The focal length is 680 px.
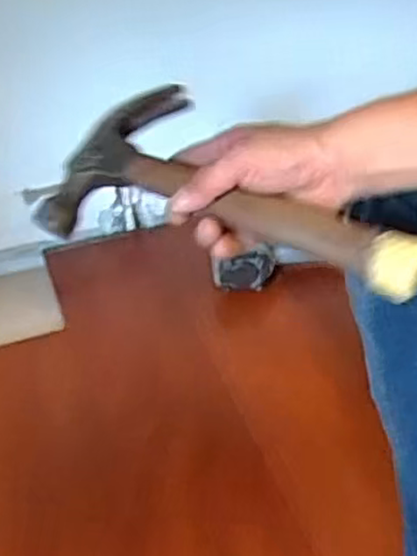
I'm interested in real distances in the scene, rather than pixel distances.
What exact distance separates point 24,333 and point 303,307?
30.8cm

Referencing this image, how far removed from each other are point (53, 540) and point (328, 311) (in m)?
0.361

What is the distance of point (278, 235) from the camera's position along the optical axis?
1.556 feet

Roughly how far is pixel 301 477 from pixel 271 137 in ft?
1.011

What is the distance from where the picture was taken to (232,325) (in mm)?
746

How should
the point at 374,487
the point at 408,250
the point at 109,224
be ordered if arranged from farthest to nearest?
the point at 109,224
the point at 374,487
the point at 408,250

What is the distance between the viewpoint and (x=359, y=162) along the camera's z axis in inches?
18.24

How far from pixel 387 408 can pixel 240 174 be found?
22.5 centimetres

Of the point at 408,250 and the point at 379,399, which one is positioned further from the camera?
the point at 379,399

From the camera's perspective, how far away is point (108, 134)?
0.537 m

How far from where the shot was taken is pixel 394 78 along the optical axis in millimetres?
1044

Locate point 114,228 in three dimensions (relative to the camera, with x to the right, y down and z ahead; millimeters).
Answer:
(-120, -65, 876)

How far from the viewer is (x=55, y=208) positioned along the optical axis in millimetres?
532

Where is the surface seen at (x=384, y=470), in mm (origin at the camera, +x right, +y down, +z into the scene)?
(156, 169, 626)

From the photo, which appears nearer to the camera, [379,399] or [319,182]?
[319,182]

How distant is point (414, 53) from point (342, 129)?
661 mm

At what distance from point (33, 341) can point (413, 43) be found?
0.713 metres

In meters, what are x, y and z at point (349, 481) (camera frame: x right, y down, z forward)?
(0.124, 0.175, 0.616)

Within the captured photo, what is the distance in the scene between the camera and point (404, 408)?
53.2 centimetres

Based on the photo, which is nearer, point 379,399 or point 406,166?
point 406,166

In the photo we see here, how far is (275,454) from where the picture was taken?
63.1 centimetres

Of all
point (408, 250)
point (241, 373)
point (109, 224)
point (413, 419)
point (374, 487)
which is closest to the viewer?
point (408, 250)

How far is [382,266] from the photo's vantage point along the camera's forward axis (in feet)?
1.444
